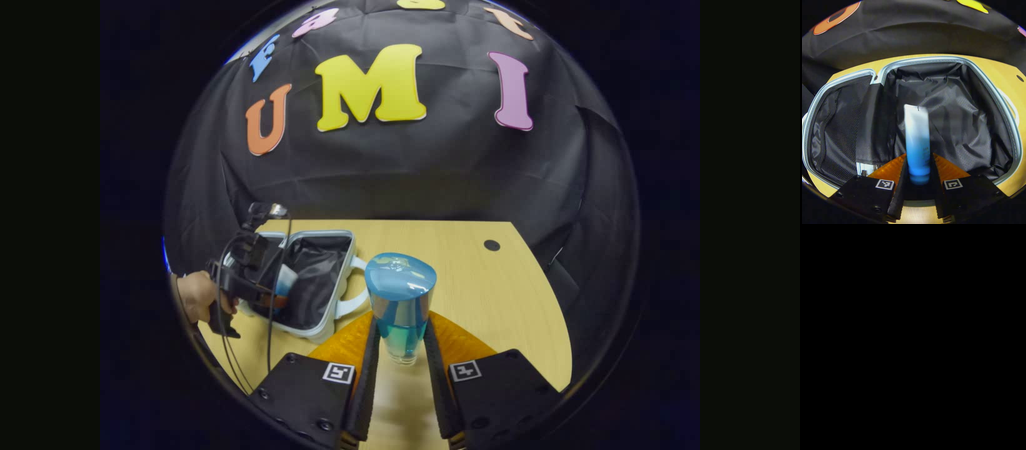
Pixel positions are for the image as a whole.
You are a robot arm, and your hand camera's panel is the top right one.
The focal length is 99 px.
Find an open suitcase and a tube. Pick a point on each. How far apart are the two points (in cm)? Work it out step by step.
Open suitcase: at (1002, 102), depth ≈ 14.0 cm
Tube: at (917, 140), depth ≈ 11.4 cm
Gap in the image plane ≈ 16.9 cm
Depth gap = 14.0 − 11.4 = 2.6 cm
Distance = √(gap in the image plane² + depth gap²) = √(16.9² + 2.6²) = 17.1 cm
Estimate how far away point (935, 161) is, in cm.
11.1
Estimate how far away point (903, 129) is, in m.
0.187
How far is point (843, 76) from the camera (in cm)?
20.5
